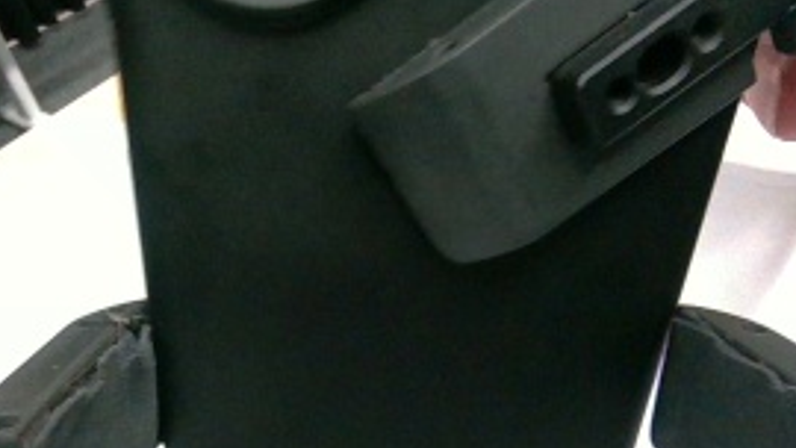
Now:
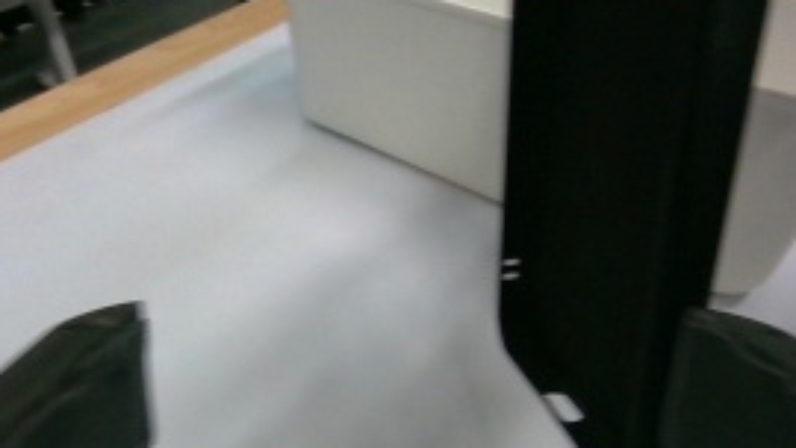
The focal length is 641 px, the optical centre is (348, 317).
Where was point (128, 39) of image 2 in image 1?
[87, 60]
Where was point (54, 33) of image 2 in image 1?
[9, 67]
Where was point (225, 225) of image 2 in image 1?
hidden
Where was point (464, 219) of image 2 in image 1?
hidden
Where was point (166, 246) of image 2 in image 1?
hidden
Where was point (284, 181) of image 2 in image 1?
hidden
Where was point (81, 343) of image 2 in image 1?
on the gripper
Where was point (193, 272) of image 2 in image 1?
hidden
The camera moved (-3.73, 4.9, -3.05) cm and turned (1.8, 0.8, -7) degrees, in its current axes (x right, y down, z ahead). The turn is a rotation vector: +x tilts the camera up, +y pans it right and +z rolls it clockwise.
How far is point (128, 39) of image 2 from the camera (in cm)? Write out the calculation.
Same point in image 1: (87, 60)
Lens distortion: small
Corrected for the turn = (87, 60) rotated by (-1.8, -0.8, 7) degrees = (112, 52)
Shift in x = 112 − 128 = -16 px
Pixels from centre = 112 − 348 = -236 px
Depth = (focal length × move right − pixels from centre × move ahead) ÷ shift = (641 × (-3.73) − (-236) × (-3.05)) ÷ (-16) = (-2390.93 − 719.8) ÷ (-16) = -3110.73 ÷ (-16) = 194.4 cm
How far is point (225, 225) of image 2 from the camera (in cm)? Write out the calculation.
Same point in image 1: hidden, so can't triangulate
Depth ≈ 32.1 cm
